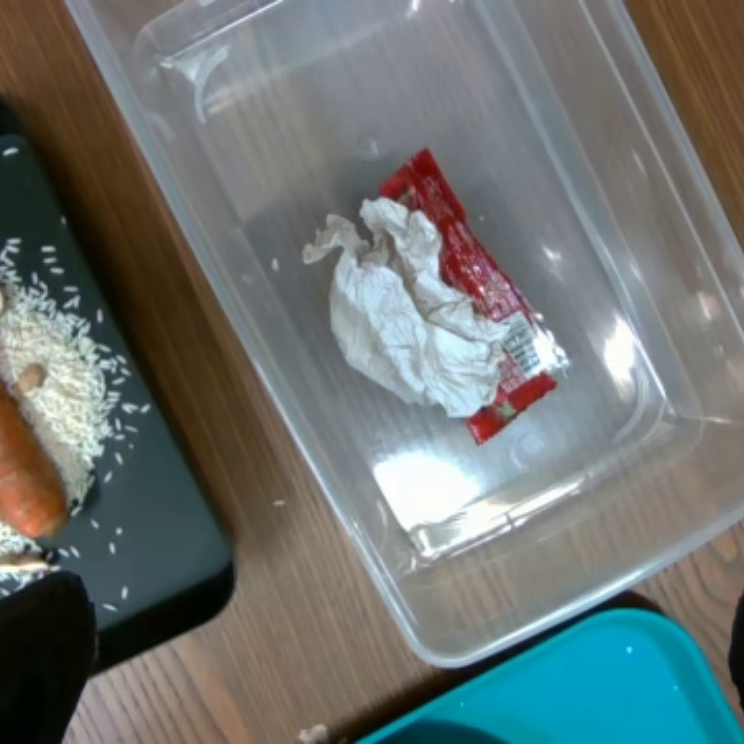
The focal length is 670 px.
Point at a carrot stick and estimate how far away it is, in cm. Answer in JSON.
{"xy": [21, 476], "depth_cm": 31.4}
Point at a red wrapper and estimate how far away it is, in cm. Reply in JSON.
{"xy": [416, 187], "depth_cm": 30.3}
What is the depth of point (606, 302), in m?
0.364
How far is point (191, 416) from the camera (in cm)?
34.9
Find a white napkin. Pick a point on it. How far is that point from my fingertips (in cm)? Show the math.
Where the fingertips would meet: pixel (409, 611), depth ≈ 9.5 cm
White napkin: pixel (410, 331), depth ≈ 29.4 cm
Ahead = object depth - fingertip depth = 29.4 - 9.5 = 19.9 cm
Right of the fingertips ≈ -0.2 cm
Down from the fingertips ≈ -5.2 cm
Straight-line distance = sqrt(ahead^2 + right^2 + down^2) = sqrt(19.9^2 + (-0.2)^2 + (-5.2)^2) = 20.6 cm
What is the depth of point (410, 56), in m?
0.350
